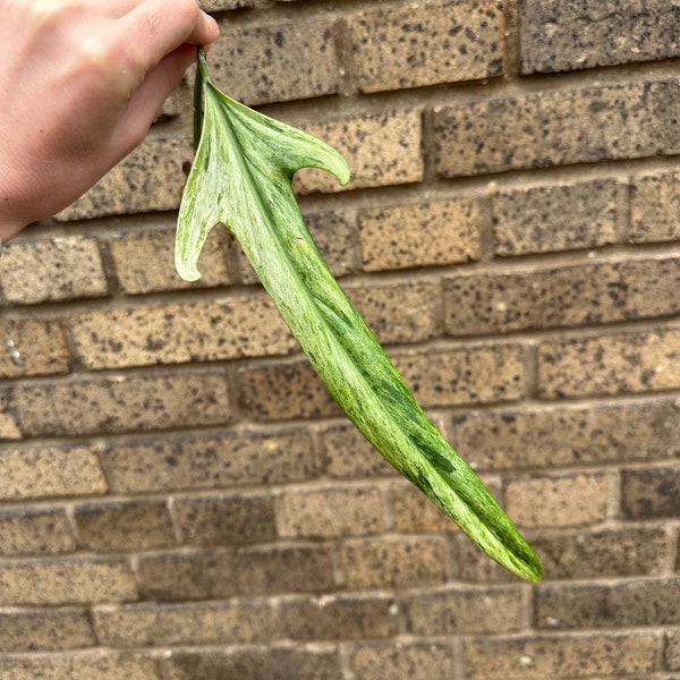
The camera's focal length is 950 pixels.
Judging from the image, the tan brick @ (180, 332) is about 20 centimetres long.
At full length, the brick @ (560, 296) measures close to 21 centimetres.
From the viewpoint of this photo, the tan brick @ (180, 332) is 87 centimetres away.
